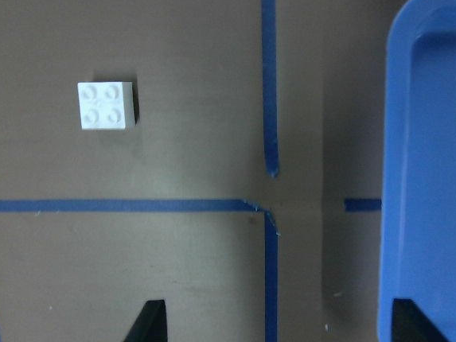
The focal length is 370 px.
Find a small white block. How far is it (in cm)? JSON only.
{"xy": [105, 102], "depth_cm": 25.6}
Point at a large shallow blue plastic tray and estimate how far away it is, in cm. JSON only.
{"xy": [443, 247], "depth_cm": 28.2}
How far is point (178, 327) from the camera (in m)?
0.308
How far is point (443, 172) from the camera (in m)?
0.270
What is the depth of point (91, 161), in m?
0.286
